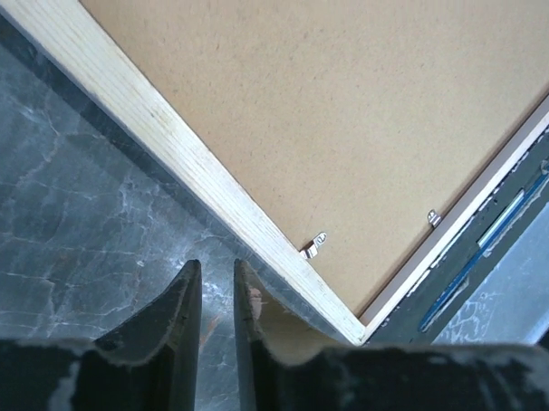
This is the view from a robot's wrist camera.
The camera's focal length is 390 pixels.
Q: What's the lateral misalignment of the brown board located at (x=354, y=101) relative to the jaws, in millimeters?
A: 66mm to the right
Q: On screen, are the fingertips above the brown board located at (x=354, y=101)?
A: no
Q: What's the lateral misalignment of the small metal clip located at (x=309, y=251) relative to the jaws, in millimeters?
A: 51mm to the right
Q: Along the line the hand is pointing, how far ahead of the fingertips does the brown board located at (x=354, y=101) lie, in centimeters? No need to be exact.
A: 8cm
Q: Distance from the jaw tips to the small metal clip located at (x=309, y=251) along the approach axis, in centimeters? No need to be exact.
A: 4cm
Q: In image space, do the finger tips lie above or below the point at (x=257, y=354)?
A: above
